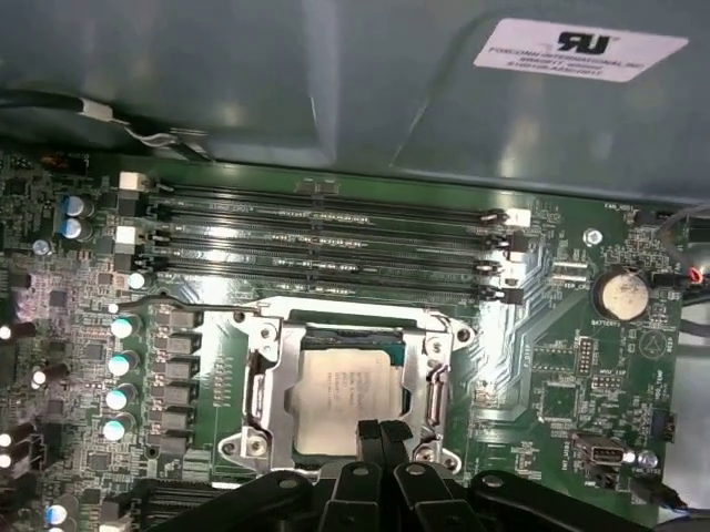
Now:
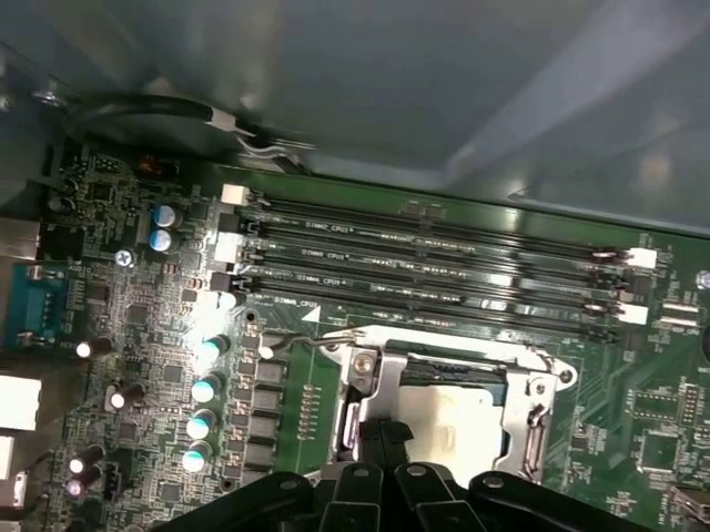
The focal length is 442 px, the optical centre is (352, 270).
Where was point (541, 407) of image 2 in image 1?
[439, 364]
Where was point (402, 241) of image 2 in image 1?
[299, 216]
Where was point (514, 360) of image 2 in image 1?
[413, 323]
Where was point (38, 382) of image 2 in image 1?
out of view
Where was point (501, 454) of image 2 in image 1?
[404, 411]
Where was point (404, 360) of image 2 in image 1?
[304, 328]
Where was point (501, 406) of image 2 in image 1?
[400, 365]
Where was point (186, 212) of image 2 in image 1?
[98, 201]
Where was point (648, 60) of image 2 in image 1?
[341, 22]
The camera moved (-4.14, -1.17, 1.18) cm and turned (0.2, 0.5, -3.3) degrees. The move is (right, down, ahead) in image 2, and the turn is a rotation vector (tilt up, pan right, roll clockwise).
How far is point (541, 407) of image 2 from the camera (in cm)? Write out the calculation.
Same point in image 1: (439, 364)
Lens distortion: small
With the camera's turn undone = (439, 364) rotated by (-0.2, -0.5, 3.3) degrees = (429, 370)
Shift in x = 429 - 541 = -112 px
Pixels from centre = 429 - 352 = 77 px
Depth = (focal length · move right - pixels from centre · move ahead) / shift = (442 · (-4.14) - 77 · 1.18) / (-112) = (-1829.88 - 90.86) / (-112) = -1920.74 / (-112) = 17.1 cm
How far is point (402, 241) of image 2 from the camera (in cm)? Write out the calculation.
Same point in image 1: (299, 216)
Lens distortion: small
With the camera's turn undone = (299, 216) rotated by (-0.2, -0.5, 3.3) degrees = (298, 214)
Shift in x = 298 - 402 = -104 px
Pixels from centre = 298 - 352 = -54 px
Depth = (focal length · move right - pixels from centre · move ahead) / shift = (442 · (-4.14) - (-54) · 1.18) / (-104) = (-1829.88 - (-63.72)) / (-104) = -1766.16 / (-104) = 17.0 cm
